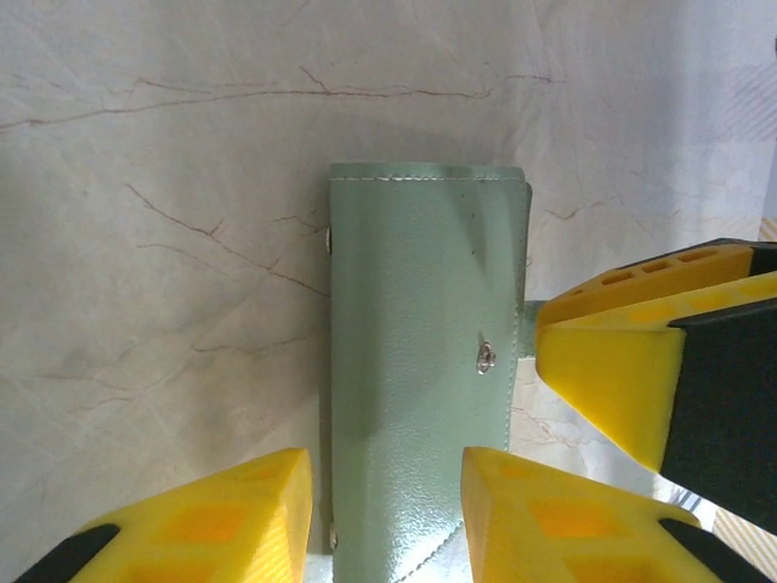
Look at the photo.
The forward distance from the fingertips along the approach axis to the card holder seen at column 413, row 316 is 29mm.
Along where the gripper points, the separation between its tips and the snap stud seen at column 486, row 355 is 44mm.
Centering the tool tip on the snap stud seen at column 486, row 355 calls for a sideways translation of 28mm right.
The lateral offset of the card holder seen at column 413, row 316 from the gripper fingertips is 7mm right.
